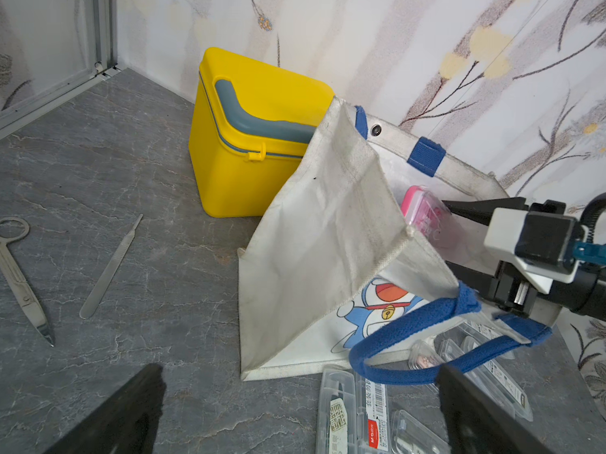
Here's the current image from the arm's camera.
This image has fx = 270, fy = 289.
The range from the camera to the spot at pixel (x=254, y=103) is 302 mm.
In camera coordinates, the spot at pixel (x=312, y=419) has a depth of 296 mm.
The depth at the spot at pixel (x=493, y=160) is 545 mm.
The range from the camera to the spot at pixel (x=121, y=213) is 316 mm.
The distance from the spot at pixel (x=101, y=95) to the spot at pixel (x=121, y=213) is 211 mm.
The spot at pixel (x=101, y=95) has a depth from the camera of 401 mm.
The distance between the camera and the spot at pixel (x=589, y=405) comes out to 557 mm.
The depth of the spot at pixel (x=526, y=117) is 485 mm.
